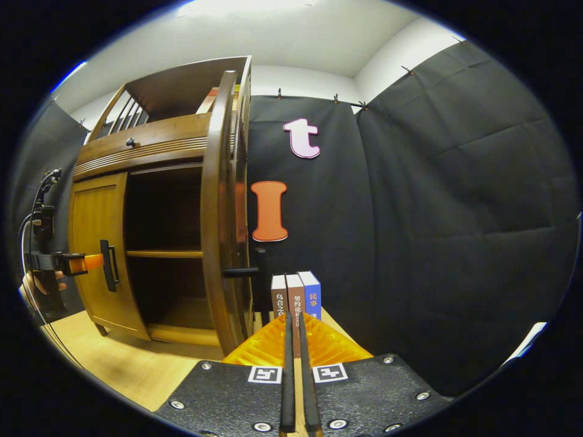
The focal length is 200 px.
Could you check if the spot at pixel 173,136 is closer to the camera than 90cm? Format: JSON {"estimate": true}
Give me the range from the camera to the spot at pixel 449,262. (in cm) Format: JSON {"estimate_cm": 58.2}
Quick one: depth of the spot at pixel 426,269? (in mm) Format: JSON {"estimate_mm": 693}
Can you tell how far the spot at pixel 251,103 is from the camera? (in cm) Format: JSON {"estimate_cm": 103.6}
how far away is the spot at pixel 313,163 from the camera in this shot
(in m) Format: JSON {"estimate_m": 1.031}
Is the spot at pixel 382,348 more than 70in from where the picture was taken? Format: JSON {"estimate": false}
